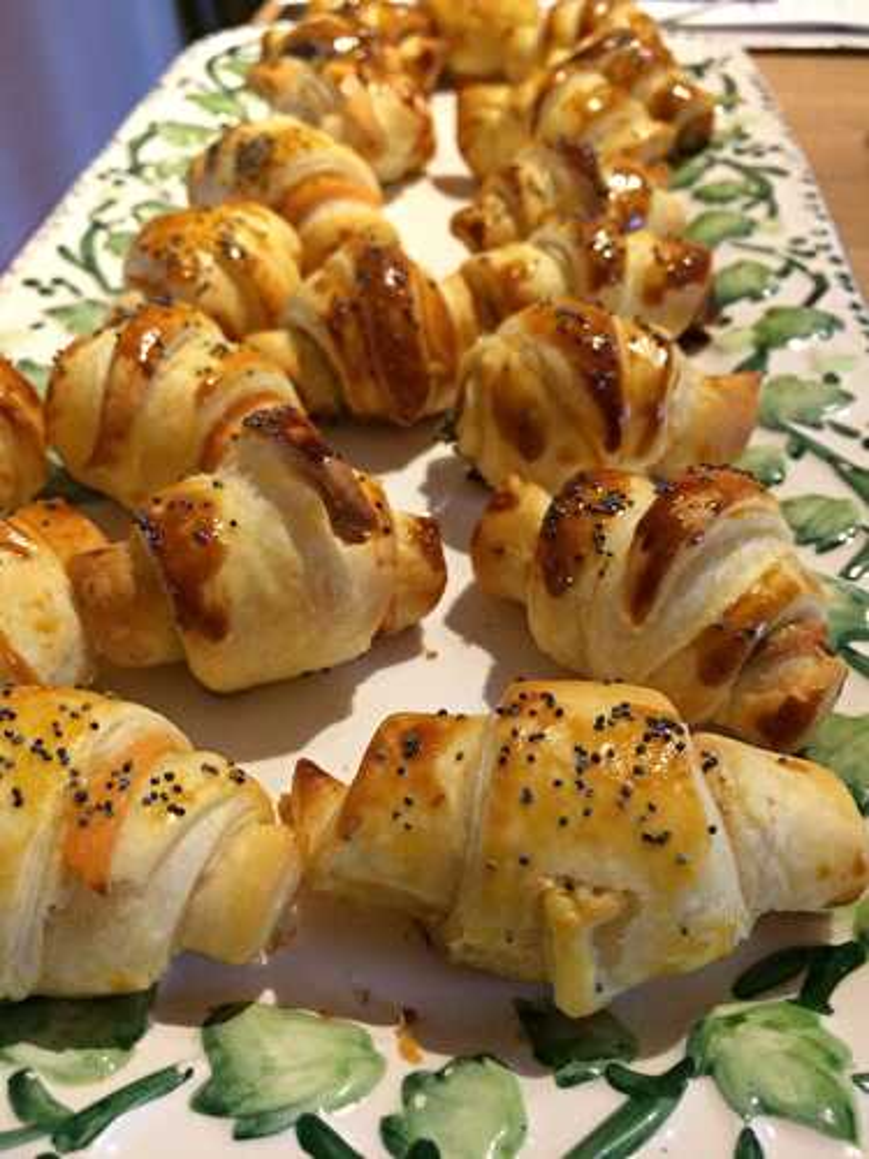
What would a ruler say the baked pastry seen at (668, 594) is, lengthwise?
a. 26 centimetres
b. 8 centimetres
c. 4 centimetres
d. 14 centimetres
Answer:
b.
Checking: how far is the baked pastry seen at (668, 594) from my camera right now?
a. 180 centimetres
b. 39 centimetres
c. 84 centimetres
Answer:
b.
